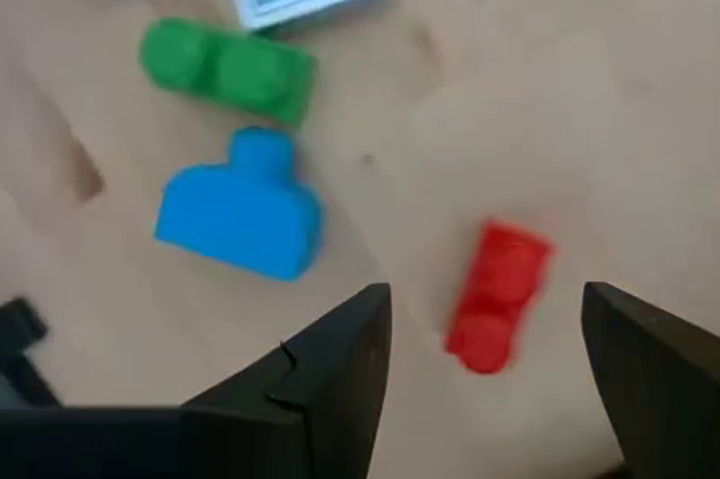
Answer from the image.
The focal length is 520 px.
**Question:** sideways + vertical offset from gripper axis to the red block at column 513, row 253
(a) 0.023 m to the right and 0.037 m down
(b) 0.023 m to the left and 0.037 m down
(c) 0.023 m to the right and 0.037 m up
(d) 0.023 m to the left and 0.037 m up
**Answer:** (a) 0.023 m to the right and 0.037 m down

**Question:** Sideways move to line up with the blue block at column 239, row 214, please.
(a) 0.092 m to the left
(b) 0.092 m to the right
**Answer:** (a) 0.092 m to the left

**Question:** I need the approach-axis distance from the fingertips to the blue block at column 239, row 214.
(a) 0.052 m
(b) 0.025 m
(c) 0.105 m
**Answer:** (c) 0.105 m

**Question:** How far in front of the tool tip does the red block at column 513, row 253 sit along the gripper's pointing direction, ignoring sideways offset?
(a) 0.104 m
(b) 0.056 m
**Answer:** (a) 0.104 m

